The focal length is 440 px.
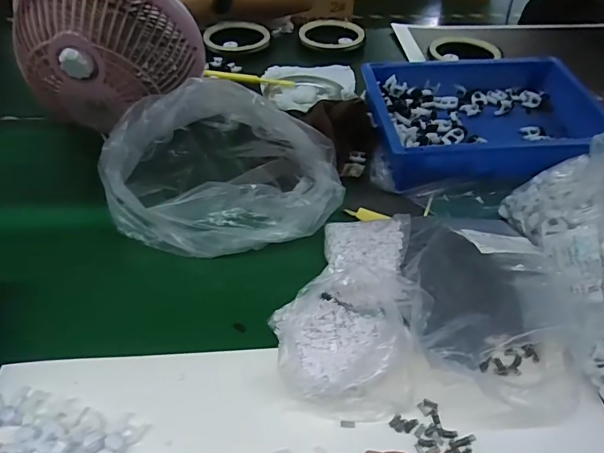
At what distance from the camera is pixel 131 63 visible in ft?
1.62

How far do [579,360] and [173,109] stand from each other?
1.495ft

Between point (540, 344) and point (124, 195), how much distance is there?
0.43 m

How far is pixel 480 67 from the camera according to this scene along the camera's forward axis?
697mm

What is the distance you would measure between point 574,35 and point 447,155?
0.54 metres

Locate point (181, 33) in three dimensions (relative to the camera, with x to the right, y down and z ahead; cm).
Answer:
(-14.6, -23.3, 53.5)

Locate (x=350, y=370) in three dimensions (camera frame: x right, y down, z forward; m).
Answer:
(0.041, 0.123, 0.378)

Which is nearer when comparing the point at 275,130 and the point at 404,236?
the point at 404,236

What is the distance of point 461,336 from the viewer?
1.090 ft

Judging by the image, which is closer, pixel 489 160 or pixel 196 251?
pixel 196 251

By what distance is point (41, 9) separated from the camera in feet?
1.55

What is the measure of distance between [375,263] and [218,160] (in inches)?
11.07

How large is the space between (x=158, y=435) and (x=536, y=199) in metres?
0.43

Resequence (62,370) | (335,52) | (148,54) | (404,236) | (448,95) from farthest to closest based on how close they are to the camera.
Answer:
(335,52), (448,95), (148,54), (404,236), (62,370)

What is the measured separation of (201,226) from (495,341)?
30.5 cm

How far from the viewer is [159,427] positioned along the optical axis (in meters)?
0.35

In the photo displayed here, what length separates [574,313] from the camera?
0.38 metres

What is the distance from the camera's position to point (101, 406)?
35.8 cm

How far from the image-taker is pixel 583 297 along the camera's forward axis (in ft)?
1.23

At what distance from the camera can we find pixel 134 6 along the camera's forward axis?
0.49m

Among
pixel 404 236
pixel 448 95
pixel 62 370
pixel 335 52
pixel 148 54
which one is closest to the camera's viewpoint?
pixel 62 370

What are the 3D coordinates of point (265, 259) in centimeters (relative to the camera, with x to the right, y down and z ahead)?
(-4.1, 3.8, 50.2)

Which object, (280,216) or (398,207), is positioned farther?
(398,207)
